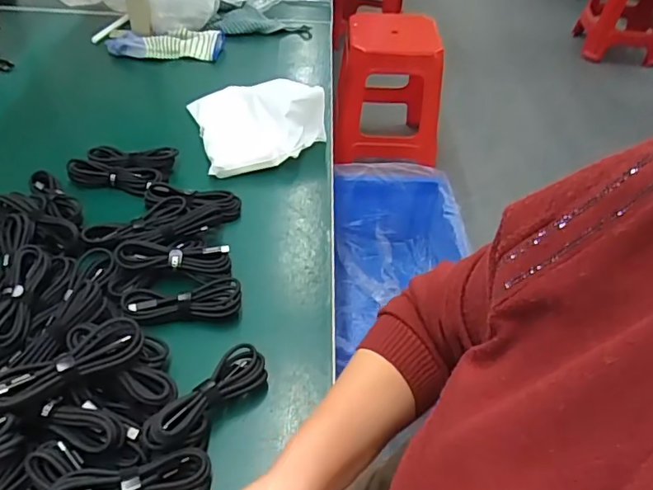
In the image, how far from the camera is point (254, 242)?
0.573m

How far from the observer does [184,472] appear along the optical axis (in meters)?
0.377

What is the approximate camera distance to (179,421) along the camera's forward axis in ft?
1.266

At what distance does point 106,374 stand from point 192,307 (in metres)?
0.103

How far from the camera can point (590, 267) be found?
0.239 metres

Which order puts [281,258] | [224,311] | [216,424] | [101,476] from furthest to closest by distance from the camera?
1. [281,258]
2. [224,311]
3. [216,424]
4. [101,476]

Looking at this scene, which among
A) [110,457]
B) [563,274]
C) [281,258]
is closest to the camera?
[563,274]

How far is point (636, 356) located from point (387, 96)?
2113 millimetres

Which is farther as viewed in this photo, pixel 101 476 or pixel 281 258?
pixel 281 258

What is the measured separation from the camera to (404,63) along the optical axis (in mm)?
1765

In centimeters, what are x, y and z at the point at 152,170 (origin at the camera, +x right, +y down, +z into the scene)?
(-21.7, -9.3, 63.9)

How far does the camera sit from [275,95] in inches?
26.58

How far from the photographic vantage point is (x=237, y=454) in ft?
1.347

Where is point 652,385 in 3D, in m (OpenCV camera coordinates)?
(0.122, 0.052, 0.192)

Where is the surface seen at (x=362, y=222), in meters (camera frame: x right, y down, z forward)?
(0.113, -0.072, 1.625)

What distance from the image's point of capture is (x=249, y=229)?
1.937ft

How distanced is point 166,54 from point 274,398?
66.9 centimetres

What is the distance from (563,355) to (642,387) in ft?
0.151

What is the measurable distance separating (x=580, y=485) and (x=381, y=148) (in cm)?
171.5

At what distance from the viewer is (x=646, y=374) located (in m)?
0.195

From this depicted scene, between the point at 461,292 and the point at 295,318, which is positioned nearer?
the point at 461,292

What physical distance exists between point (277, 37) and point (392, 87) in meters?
1.279
